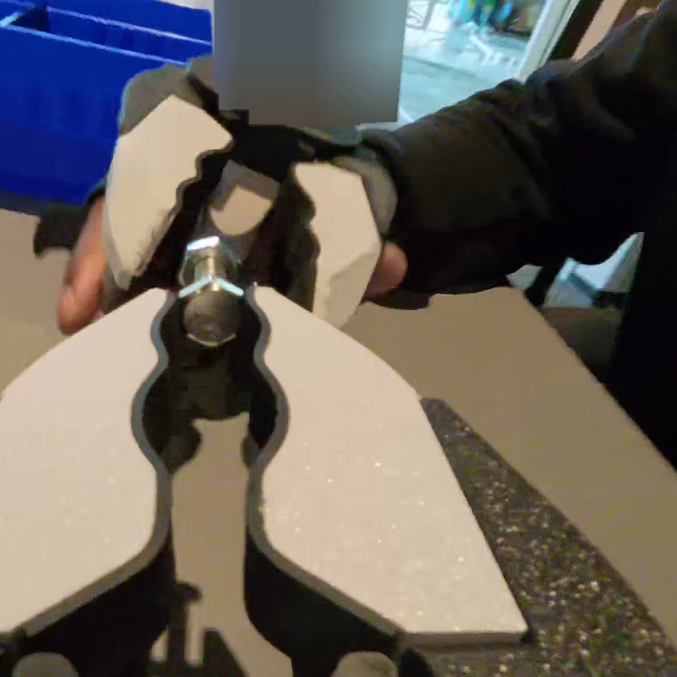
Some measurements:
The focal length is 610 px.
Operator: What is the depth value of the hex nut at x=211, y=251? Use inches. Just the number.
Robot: 5.6
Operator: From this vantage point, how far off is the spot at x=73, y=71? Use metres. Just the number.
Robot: 0.325
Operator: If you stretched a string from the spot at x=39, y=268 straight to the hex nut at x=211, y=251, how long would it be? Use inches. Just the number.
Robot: 8.4
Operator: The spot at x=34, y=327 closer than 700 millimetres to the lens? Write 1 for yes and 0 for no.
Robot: 1
